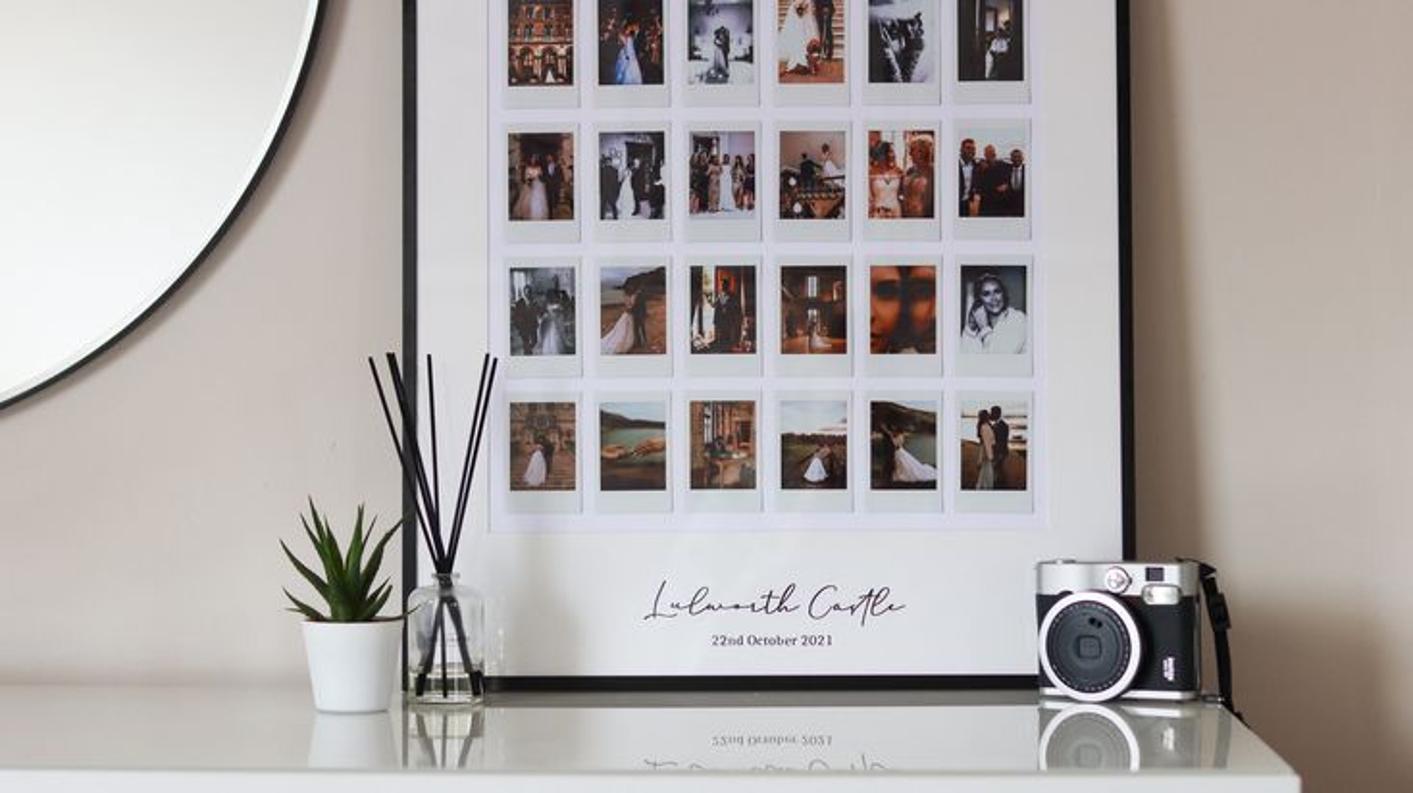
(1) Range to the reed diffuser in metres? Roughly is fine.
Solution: 1.6
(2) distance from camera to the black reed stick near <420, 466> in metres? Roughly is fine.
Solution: 1.6
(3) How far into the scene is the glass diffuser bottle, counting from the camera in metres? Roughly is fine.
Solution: 1.6
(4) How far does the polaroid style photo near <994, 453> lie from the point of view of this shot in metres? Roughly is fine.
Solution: 1.7
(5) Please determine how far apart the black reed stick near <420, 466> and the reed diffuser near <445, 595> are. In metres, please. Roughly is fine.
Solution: 0.1
